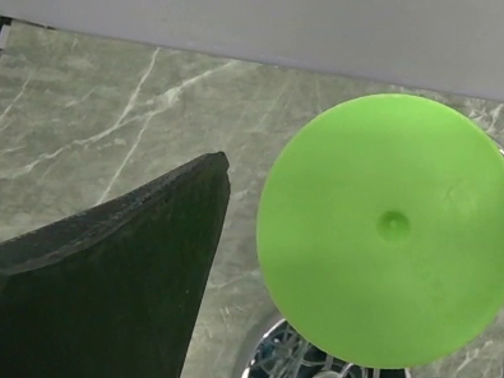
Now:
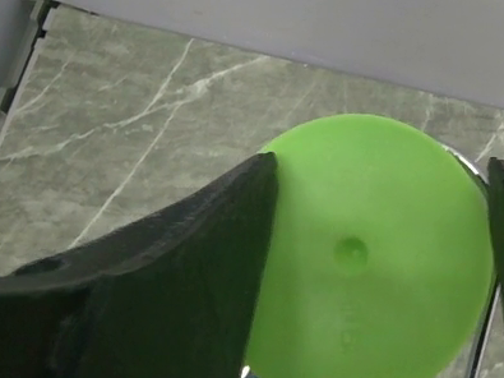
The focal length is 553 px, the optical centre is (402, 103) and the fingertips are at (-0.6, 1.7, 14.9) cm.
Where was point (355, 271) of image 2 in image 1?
[397, 240]
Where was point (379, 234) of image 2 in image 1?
[419, 206]
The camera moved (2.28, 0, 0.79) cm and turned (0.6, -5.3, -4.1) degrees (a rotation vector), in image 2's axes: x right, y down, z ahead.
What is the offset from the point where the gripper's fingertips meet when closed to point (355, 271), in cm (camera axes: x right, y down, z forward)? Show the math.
Match in image 1: (397, 240)
Lens distortion: small
Without the rotation = (397, 240) rotated by (-0.6, 5.3, 4.1) degrees = (438, 248)
Shift in x = 438 - 355 = 83 px
Pixels from centre = 438 - 402 = 36 px
Depth = (focal length · move right - pixels from centre · move ahead) / shift = (553 · 2.28 - 36 · 0.79) / 83 = (1260.84 - 28.44) / 83 = 1232.4 / 83 = 14.8 cm
Right of the camera = (x - centre x) · depth / focal length = (355 - 402) · 14.8 / 553 = -1.3 cm
Down from the camera = (y - centre y) · depth / focal length = (271 - 103) · 14.8 / 553 = 4.5 cm
From the fingertips = (right, down, depth) - fingertips = (-1.3, 4.5, 14.8) - (-0.6, 1.7, 14.9) = (-0.7, 2.8, -0.1) cm
Between the fingers? maybe
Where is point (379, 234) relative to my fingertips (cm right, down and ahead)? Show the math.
Match in image 1: (419, 206)
Lens distortion: small
Without the rotation = (419, 206) rotated by (-0.6, 5.3, 4.1) degrees = (463, 215)
Shift in x = 463 - 379 = 84 px
Pixels from centre = 463 - 402 = 61 px
Depth = (focal length · move right - pixels from centre · move ahead) / shift = (553 · 2.28 - 61 · 0.79) / 84 = (1260.84 - 48.19) / 84 = 1212.65 / 84 = 14.4 cm
Right of the camera = (x - centre x) · depth / focal length = (379 - 402) · 14.4 / 553 = -0.6 cm
Down from the camera = (y - centre y) · depth / focal length = (234 - 103) · 14.4 / 553 = 3.4 cm
From the fingertips = (right, down, depth) - fingertips = (-0.6, 3.4, 14.4) - (-0.6, 1.7, 14.9) = (0.0, 1.7, -0.5) cm
Between the fingers? yes
